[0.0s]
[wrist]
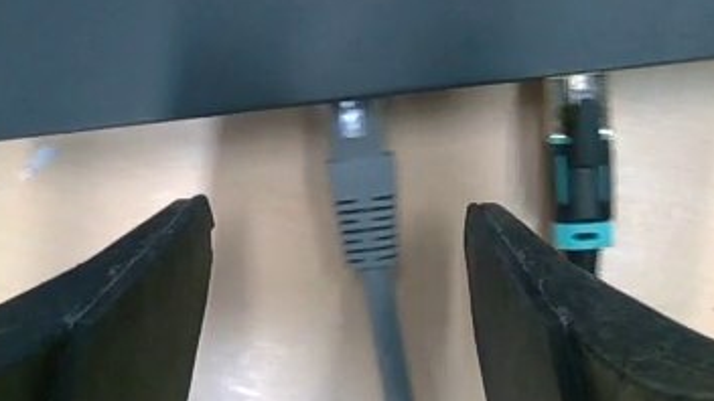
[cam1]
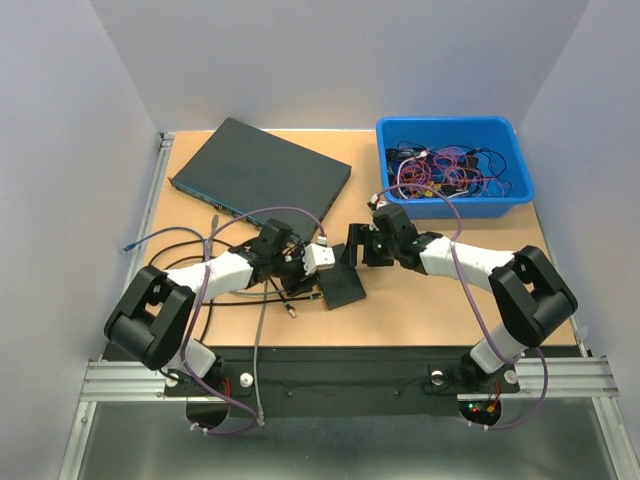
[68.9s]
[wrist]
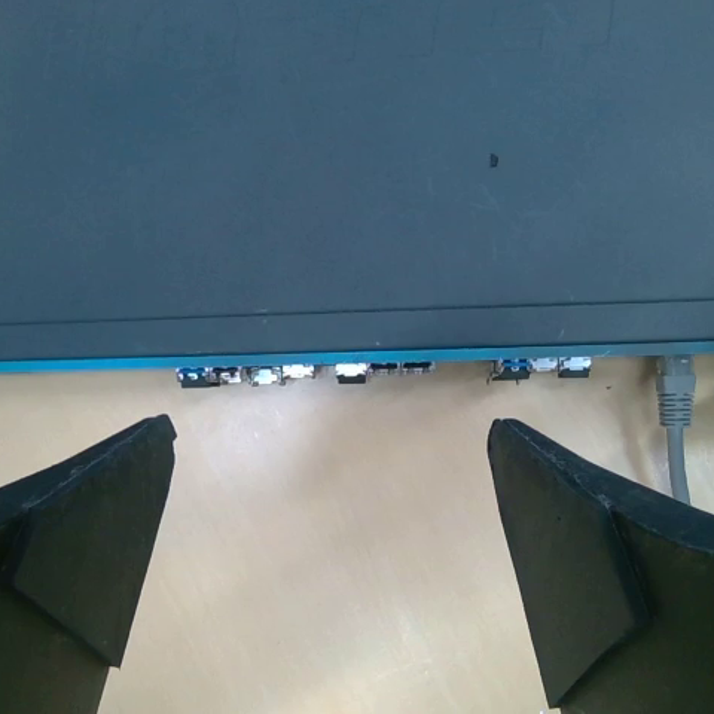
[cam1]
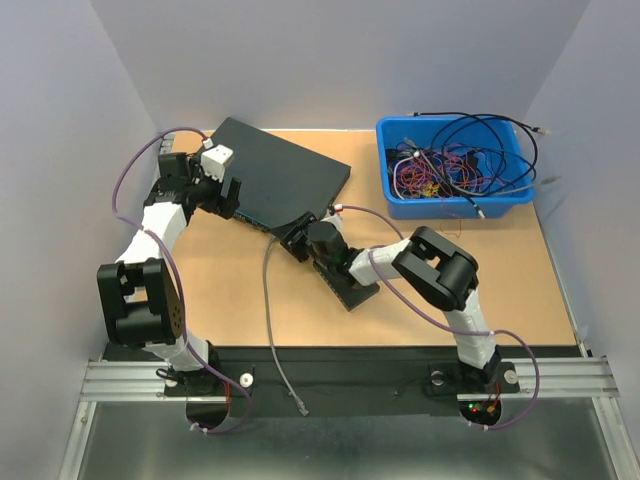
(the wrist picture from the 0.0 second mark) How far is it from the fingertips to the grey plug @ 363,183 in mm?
Distance is 8 millimetres.
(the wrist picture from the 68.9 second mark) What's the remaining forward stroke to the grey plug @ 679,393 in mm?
57 millimetres or so.
